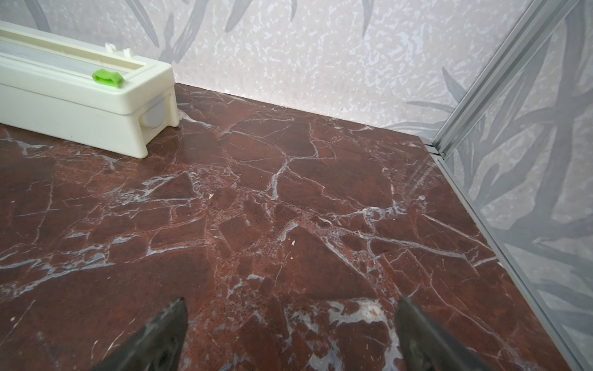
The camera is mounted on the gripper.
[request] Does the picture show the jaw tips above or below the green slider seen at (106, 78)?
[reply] below
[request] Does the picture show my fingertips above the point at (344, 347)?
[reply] yes
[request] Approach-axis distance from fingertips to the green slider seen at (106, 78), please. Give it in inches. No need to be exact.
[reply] 6 in
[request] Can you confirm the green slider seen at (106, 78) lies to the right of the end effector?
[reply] no
